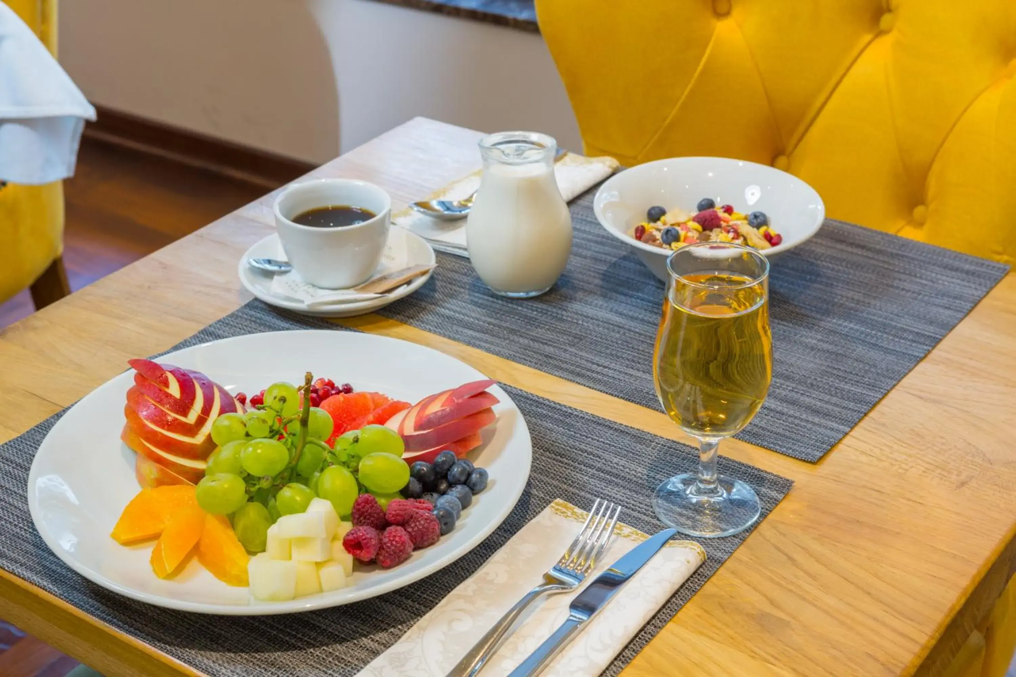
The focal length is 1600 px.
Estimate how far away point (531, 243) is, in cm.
118.4
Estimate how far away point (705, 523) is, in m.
0.972
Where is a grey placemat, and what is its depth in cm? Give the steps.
Location: (815, 321)
Edges: (378, 311), (957, 321)
Size in the image = sqrt((957 - 378)^2 + (321 - 311)^2) = 579 px
Real size: about 42.7 cm
Depth = focal length * real size / size in the image = 1600 * 42.7 / 579 = 118.0 cm
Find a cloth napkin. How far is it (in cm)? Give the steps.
Location: (463, 187)
Edges: (404, 227), (616, 160)
Size in the image = sqrt((616 - 404)^2 + (227 - 160)^2) = 222 px
Real size: about 18.9 cm
Depth = focal length * real size / size in the image = 1600 * 18.9 / 222 = 136.2 cm
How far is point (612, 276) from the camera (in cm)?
124.2
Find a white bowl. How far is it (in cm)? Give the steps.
Location: (712, 184)
Edges: (594, 200), (820, 200)
Size in the image = 820 - 594 = 226 px
Real size: about 18.0 cm
Depth = focal length * real size / size in the image = 1600 * 18.0 / 226 = 127.4 cm
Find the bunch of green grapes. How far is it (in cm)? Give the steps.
Location: (294, 464)
Edges: (198, 482), (403, 450)
Size in the image = sqrt((403 - 198)^2 + (482 - 450)^2) = 207 px
Real size: about 12.2 cm
Depth = focal length * real size / size in the image = 1600 * 12.2 / 207 = 94.3 cm
